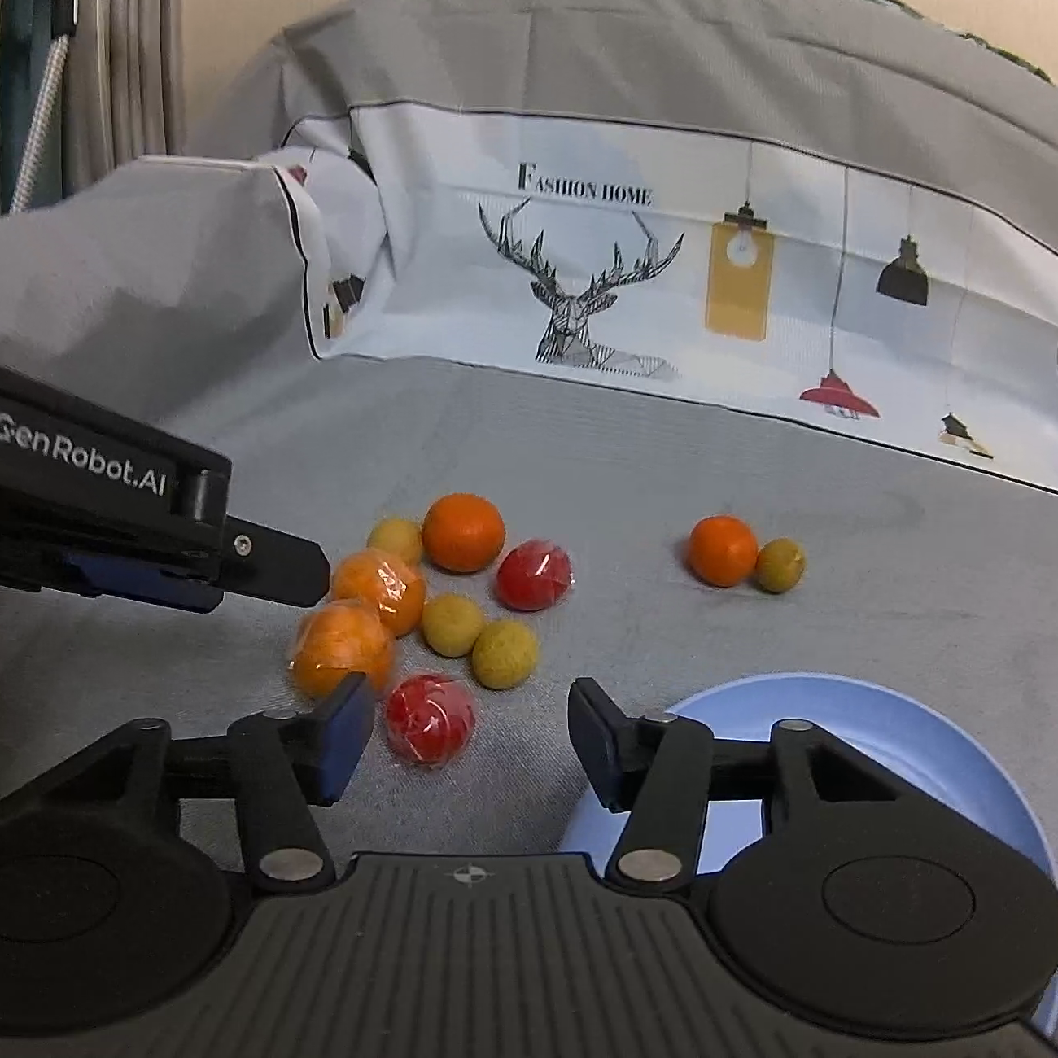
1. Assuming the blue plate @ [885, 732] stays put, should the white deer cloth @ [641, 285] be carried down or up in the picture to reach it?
down
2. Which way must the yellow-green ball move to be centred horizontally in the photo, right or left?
left
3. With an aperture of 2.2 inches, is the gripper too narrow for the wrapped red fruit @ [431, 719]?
no
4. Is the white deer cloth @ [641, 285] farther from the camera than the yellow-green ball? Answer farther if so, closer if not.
farther
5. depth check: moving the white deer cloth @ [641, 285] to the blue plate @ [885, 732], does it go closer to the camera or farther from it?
closer
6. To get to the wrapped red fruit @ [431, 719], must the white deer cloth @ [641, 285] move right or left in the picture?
left
